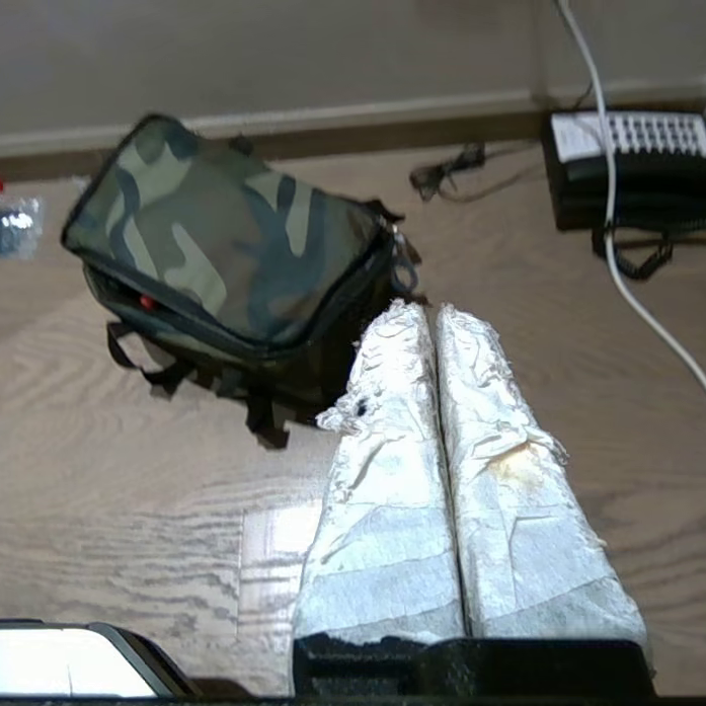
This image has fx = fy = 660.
Prompt: I'm about to grab the camouflage fabric. How wide is it? Reply in plain English.
Response: Looks like 16.7 cm.

Prompt: Which of the two, the camouflage fabric or the black strap near (162, 378), is further from the camera? Reply in plain English.
Response: The more distant is the black strap.

Prompt: Find the real distance, not the image one, between the camouflage fabric near (230, 234) and the black strap near (162, 378). Reply in plain English.
Response: I'd say 22.6 cm.

